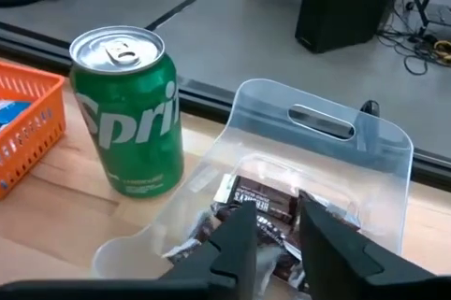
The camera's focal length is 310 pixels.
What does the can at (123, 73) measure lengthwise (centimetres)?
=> approximately 12.6 cm
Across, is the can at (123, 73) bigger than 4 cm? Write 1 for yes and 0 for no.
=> 1
